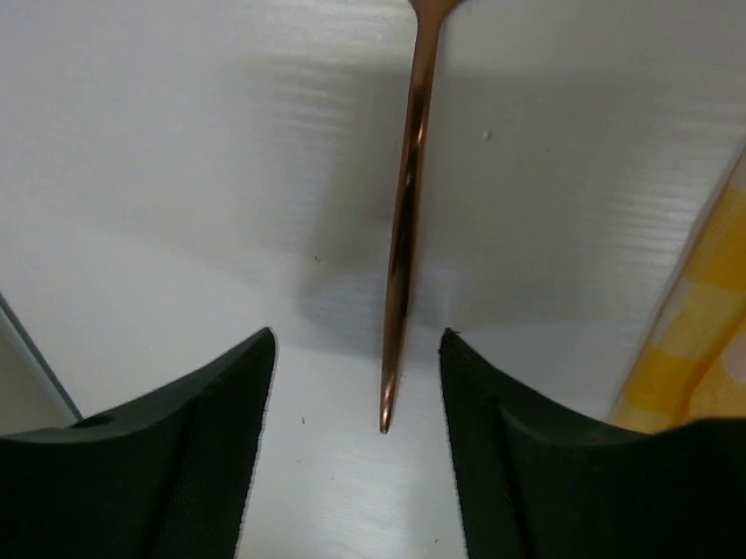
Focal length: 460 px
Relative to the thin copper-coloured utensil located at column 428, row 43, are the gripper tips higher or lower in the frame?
Lower.
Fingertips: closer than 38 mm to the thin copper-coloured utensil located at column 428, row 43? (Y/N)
N.
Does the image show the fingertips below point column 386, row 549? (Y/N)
N.
